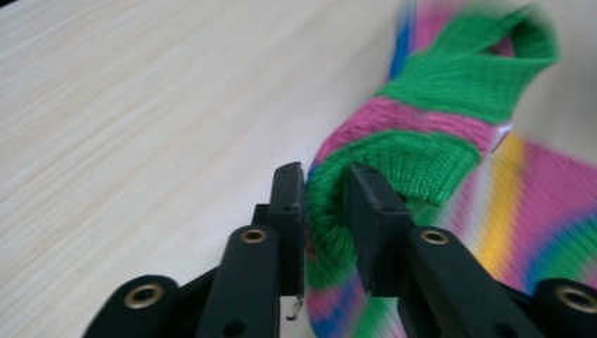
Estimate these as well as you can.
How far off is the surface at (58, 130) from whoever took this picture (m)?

0.219m

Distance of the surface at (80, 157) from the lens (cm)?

20.5cm

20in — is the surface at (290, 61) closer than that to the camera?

Yes

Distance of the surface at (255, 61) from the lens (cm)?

24.9cm

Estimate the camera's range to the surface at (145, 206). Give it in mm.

182mm

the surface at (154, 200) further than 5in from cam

Yes

